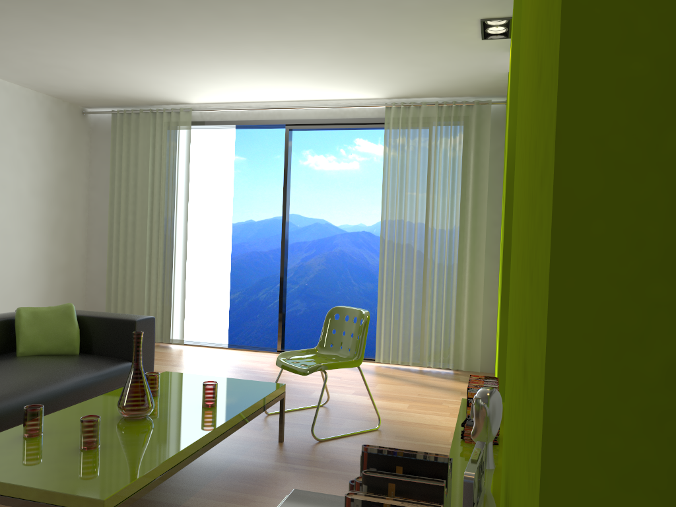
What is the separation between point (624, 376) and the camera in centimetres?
41

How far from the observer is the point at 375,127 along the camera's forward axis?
235 inches

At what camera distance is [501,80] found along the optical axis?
16.4 feet

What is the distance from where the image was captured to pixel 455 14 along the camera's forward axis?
3.62 meters

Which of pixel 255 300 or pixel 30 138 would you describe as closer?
pixel 30 138

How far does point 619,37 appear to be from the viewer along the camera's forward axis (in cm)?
41

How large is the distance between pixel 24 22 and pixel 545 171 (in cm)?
451

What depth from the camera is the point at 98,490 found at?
76.8 inches

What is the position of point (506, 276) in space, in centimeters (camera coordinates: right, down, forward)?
(92, 13, 322)

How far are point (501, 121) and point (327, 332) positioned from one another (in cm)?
287

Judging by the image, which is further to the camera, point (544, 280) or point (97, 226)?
point (97, 226)

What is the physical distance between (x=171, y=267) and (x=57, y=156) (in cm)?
170

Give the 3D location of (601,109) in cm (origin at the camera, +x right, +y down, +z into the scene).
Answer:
(18, -10, 41)

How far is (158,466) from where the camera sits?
2.18m

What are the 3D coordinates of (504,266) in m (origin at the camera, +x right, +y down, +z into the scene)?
(0.92, 0.07, 3.22)

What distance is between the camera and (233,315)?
40.1ft

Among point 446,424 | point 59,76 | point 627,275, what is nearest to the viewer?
point 627,275

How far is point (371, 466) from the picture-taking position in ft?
3.59

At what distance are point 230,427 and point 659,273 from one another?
2.61 metres

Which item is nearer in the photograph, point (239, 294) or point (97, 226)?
point (97, 226)

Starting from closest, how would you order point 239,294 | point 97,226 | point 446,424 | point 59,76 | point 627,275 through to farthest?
point 627,275 < point 446,424 < point 59,76 < point 97,226 < point 239,294

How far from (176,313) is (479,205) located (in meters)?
3.40

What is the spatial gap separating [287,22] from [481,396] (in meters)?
2.78
